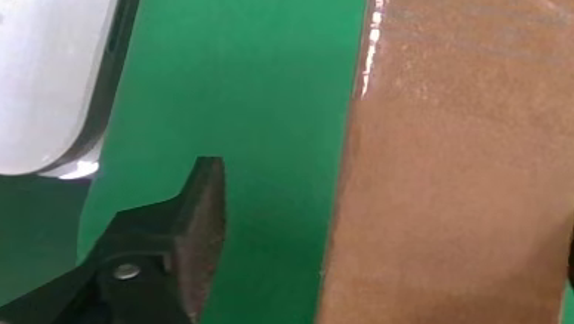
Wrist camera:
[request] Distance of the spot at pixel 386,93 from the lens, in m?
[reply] 0.132
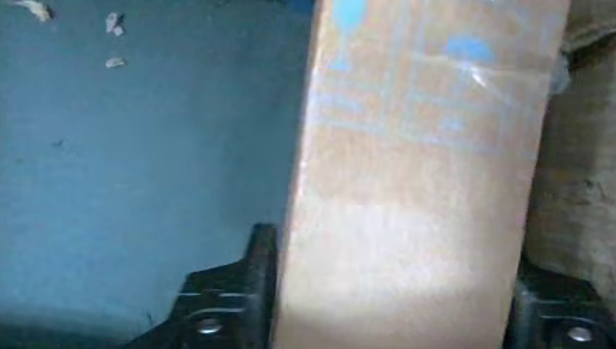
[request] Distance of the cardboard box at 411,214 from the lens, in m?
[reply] 0.124
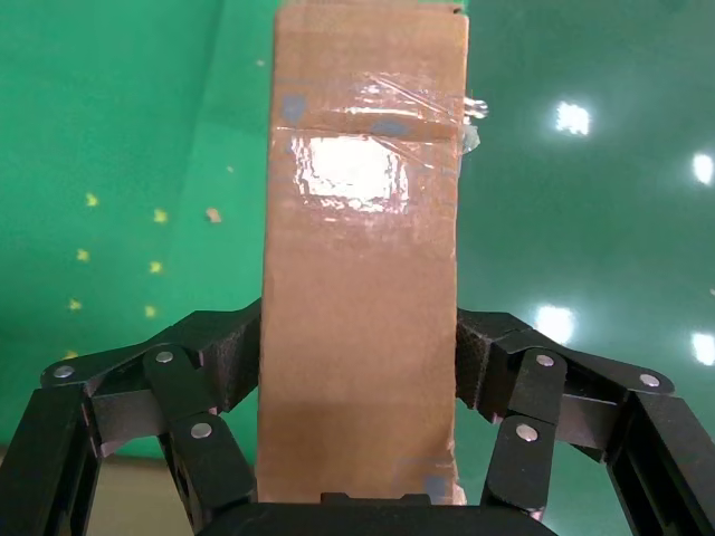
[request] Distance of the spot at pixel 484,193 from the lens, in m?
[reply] 0.647
